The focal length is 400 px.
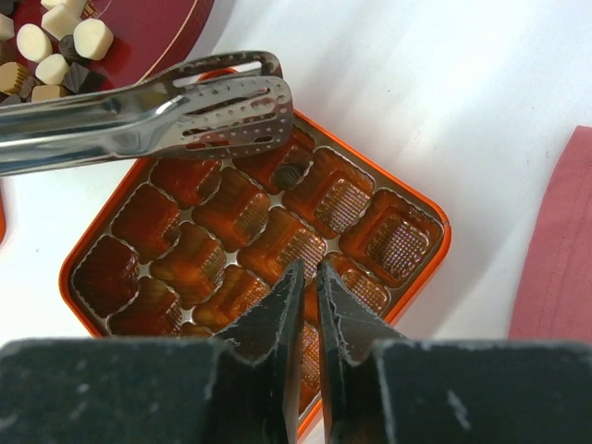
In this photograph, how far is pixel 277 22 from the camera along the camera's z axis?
0.313m

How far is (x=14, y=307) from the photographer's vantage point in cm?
34.8

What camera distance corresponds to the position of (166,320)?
0.262 meters

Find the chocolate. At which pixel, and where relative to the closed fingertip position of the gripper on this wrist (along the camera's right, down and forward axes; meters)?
[34, 42], offset (-0.241, -0.180, 0.220)

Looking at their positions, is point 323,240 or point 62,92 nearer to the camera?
point 323,240

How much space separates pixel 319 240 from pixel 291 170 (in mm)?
50

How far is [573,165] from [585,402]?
245 mm

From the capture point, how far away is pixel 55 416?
31mm

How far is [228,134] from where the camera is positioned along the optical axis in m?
0.197

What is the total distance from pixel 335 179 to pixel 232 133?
0.088 m

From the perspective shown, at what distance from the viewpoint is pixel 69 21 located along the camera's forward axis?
14.14 inches

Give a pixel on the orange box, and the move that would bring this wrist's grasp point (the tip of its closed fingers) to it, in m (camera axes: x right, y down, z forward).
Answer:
[441,242], offset (0.066, -0.007, 0.043)

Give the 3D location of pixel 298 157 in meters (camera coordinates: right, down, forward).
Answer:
(0.002, -0.042, 0.262)

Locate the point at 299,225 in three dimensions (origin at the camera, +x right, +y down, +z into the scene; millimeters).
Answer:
(3, 2, 266)

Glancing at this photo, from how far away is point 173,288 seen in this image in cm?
27.1

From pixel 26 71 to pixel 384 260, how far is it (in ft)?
1.191

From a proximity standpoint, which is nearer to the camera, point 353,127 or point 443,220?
point 443,220

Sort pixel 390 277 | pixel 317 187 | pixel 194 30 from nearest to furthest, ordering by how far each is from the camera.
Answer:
pixel 390 277
pixel 317 187
pixel 194 30

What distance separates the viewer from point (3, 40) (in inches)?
15.79
